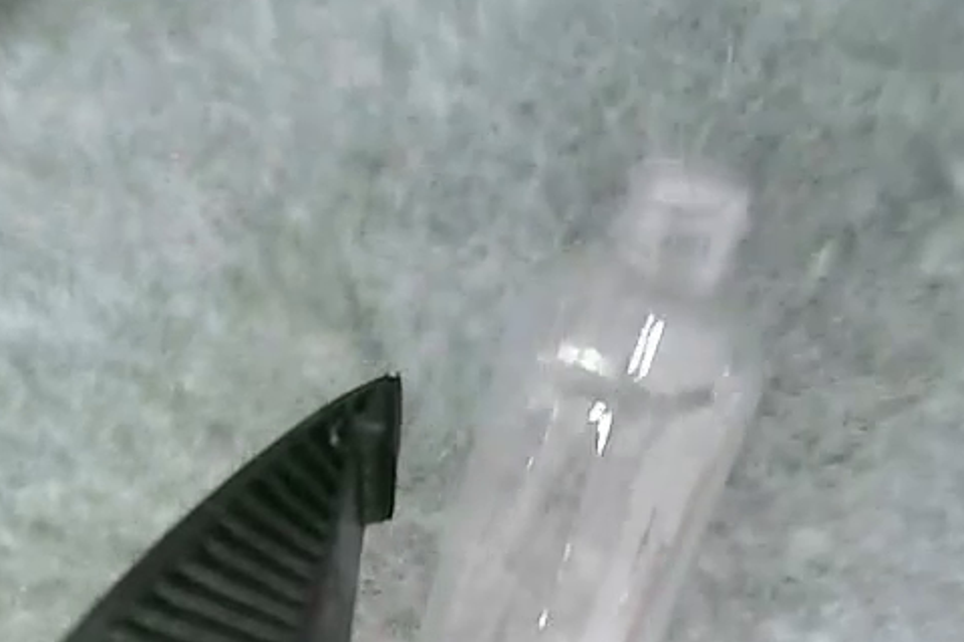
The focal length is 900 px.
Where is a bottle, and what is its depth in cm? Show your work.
Pixel: (606, 439)
Opposite edges: (478, 429), (713, 504)
Size in pixels = √((713 - 478)² + (504 - 429)²) = 247 px
Physical size ≈ 5.1 cm
Depth = focal length × physical size / size in pixels = 900 × 5.1 / 247 = 18.6 cm
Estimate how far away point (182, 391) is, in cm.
17.5
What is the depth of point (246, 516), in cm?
10.2
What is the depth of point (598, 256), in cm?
16.5
